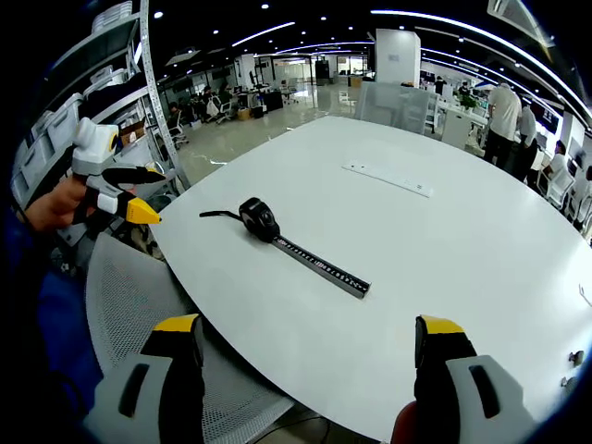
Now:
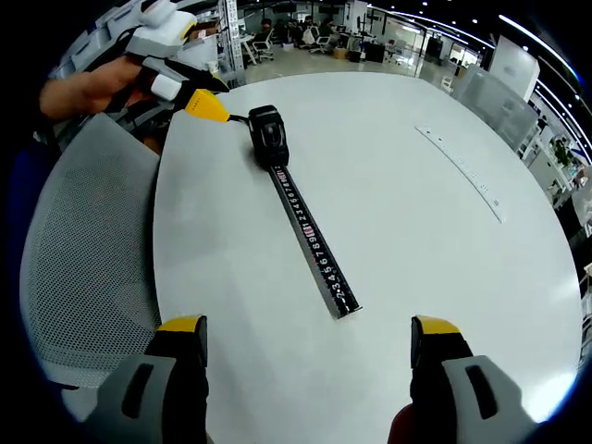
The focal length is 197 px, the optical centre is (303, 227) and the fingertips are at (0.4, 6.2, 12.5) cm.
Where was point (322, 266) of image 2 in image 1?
[339, 277]
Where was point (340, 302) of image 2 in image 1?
[359, 288]
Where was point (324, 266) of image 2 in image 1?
[340, 276]
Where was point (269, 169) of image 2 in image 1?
[271, 241]
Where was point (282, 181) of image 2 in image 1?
[285, 245]
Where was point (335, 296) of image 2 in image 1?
[355, 287]
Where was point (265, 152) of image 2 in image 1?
[266, 230]
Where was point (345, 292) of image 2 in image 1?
[358, 282]
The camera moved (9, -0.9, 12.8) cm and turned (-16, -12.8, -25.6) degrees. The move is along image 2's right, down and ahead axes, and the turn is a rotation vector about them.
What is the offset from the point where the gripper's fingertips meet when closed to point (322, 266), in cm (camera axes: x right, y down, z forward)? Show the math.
Match in image 1: (339, 277)
Lens distortion: small
Without the rotation = (339, 277) rotated by (16, 12.8, 25.6) degrees = (369, 244)
Parallax in x = 369 - 322 = 47 px
Pixels from centre = 369 - 303 = 66 px
Depth = (focal length * move right - pixels from centre * move ahead) / parallax = (197 * 9 - 66 * 12.8) / 47 = (1773 - 844.8) / 47 = 928.2 / 47 = 19.7 cm
Right of the camera: about 2.0 cm
Down from the camera: about 4.1 cm
From the fingertips = (right, down, depth) - fingertips = (2.0, 4.1, 19.7) - (0.4, 6.2, 12.5) = (1.6, -2.1, 7.2) cm
Would closing now pinch that exact spot? no
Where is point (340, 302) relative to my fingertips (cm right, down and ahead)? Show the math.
Match in image 1: (359, 288)
Lens distortion: small
Without the rotation = (359, 288) rotated by (16, 12.8, 25.6) degrees = (383, 263)
Parallax in x = 383 - 340 = 43 px
Pixels from centre = 383 - 303 = 80 px
Depth = (focal length * move right - pixels from centre * move ahead) / parallax = (197 * 9 - 80 * 12.8) / 43 = (1773 - 1024) / 43 = 749 / 43 = 17.4 cm
Right of the camera: about 3.6 cm
Down from the camera: about 7.1 cm
From the fingertips = (right, down, depth) - fingertips = (3.6, 7.1, 17.4) - (0.4, 6.2, 12.5) = (3.2, 0.9, 4.9) cm
Would closing now pinch that exact spot? no
